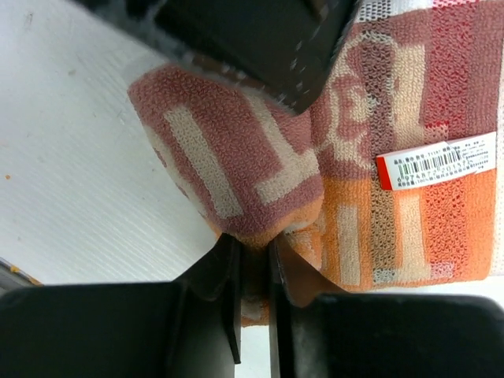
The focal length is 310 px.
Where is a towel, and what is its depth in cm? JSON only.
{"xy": [417, 76], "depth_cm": 11.9}
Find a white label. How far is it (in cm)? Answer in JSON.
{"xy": [442, 161], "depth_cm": 12.5}
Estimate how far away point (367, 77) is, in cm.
12.0
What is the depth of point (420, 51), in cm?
11.5
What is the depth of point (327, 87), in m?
0.120
